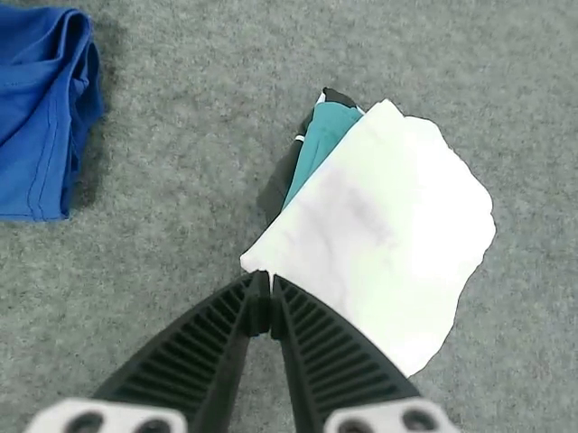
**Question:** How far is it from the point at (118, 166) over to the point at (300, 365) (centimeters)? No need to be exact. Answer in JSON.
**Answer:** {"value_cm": 26}

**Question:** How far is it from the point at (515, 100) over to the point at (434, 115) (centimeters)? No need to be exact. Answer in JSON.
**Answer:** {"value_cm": 10}

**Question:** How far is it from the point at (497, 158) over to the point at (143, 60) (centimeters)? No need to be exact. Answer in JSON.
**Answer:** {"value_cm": 34}

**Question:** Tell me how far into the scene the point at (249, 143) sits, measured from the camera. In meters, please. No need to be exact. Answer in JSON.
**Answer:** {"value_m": 0.33}

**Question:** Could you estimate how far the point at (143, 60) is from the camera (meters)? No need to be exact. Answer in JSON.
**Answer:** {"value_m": 0.32}

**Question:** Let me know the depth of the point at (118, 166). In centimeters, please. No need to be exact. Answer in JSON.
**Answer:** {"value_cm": 30}

